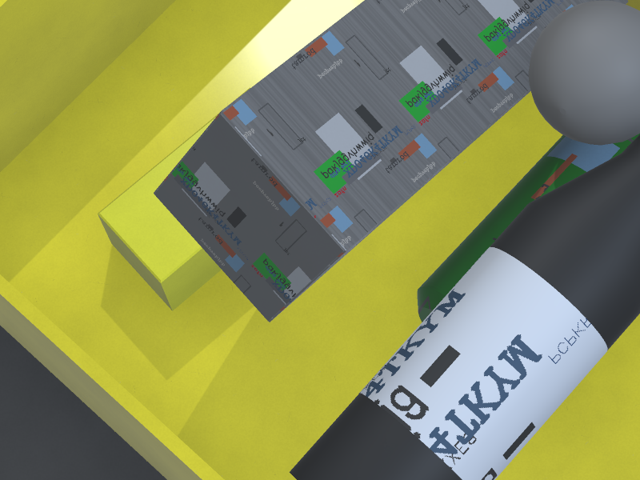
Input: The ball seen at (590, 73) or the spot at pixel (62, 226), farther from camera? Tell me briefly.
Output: It's the spot at pixel (62, 226).
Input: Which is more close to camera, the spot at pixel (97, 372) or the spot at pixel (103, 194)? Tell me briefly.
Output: The spot at pixel (97, 372).
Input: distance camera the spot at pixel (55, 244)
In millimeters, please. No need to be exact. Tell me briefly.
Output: I'd say 888 mm.
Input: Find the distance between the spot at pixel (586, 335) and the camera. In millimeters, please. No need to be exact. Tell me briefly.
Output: Looks like 740 mm.
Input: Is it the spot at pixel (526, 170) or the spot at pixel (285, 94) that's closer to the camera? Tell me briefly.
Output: Pretty sure it's the spot at pixel (285, 94).
